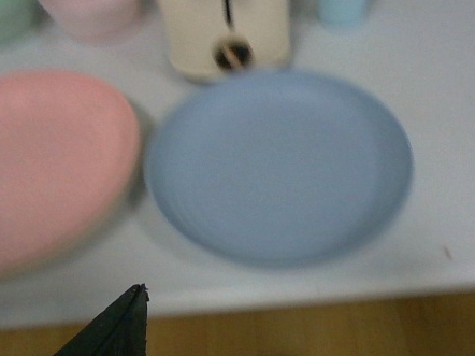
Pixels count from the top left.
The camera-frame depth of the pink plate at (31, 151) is 43 cm.
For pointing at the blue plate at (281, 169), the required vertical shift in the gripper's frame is down.
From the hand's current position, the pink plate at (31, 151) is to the left.
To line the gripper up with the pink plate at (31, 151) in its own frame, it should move 25 cm to the left and 11 cm down.
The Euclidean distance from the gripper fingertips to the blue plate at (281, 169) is 32 cm.
